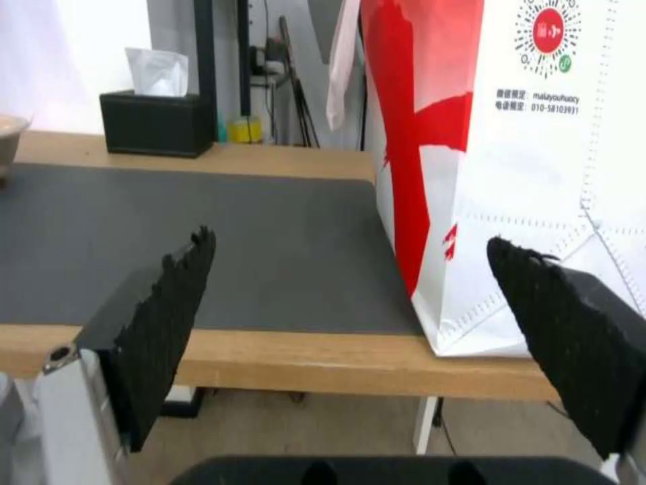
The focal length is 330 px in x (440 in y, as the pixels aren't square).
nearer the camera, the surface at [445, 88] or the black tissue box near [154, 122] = surface at [445, 88]
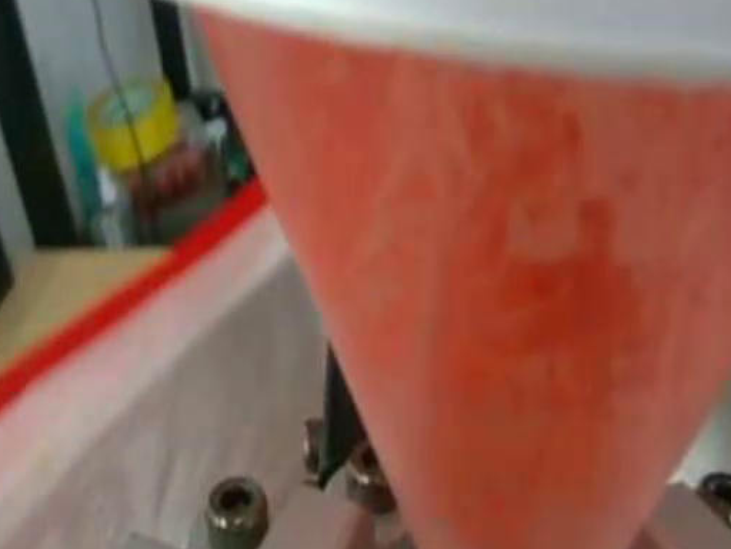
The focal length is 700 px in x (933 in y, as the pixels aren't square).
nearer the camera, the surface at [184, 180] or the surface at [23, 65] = surface at [23, 65]
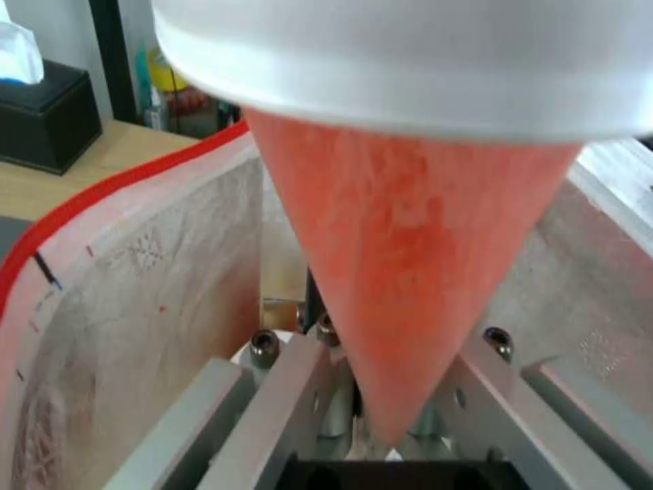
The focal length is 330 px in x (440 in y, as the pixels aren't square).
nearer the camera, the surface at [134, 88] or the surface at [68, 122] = surface at [68, 122]
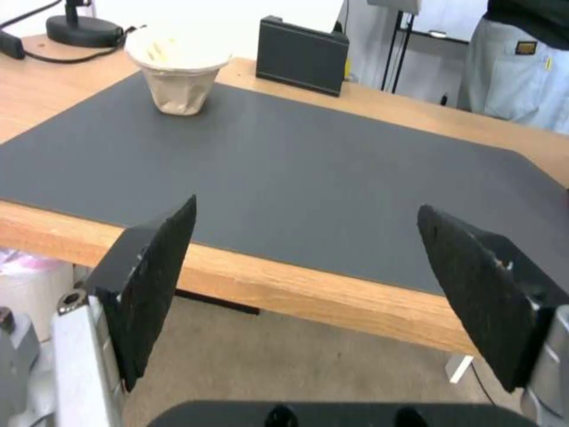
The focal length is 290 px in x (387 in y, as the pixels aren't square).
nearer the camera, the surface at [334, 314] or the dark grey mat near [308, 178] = surface at [334, 314]
